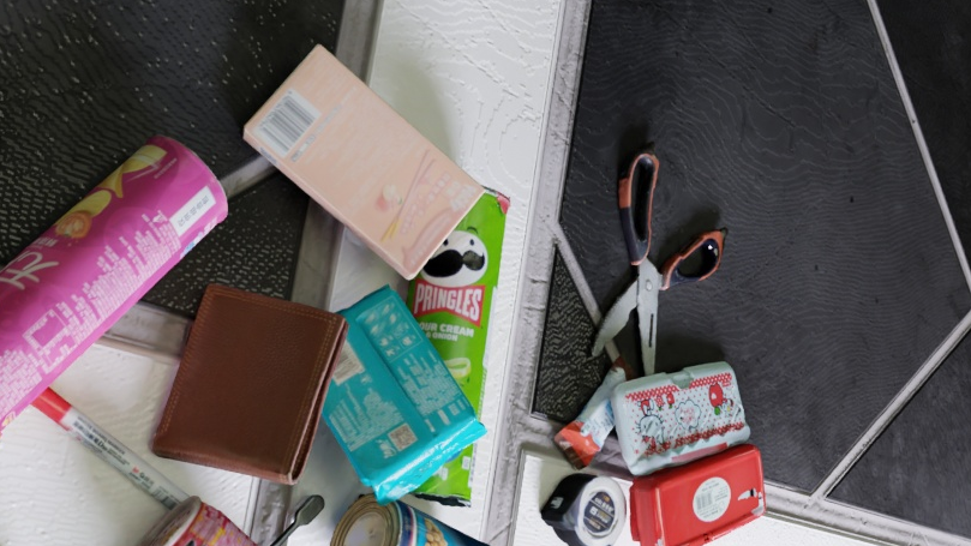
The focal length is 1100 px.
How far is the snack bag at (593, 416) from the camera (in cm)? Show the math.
Edges: (625, 372), (561, 451)
Real size parallel to the image plane ~ 8.8 cm
Apparent size = sqrt((625 - 561)**2 + (451 - 372)**2) = 102 px
Distance from the camera = focal length * real size / apparent size = 1100 * 8.8 / 102 = 94.9 cm
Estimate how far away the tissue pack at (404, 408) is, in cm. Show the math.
Edges: (339, 313), (439, 468)
Real size parallel to the image plane ~ 12.7 cm
Apparent size = sqrt((439 - 339)**2 + (468 - 313)**2) = 184 px
Distance from the camera = focal length * real size / apparent size = 1100 * 12.7 / 184 = 75.9 cm
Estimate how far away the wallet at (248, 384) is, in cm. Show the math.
Edges: (275, 298), (224, 470)
Real size parallel to the image plane ~ 11.9 cm
Apparent size = sqrt((275 - 224)**2 + (470 - 298)**2) = 179 px
Distance from the camera = focal length * real size / apparent size = 1100 * 11.9 / 179 = 73.1 cm
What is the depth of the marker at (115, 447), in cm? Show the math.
Edges: (39, 396), (179, 503)
Real size parallel to the image plane ~ 11.3 cm
Apparent size = sqrt((179 - 39)**2 + (503 - 396)**2) = 176 px
Distance from the camera = focal length * real size / apparent size = 1100 * 11.3 / 176 = 70.6 cm
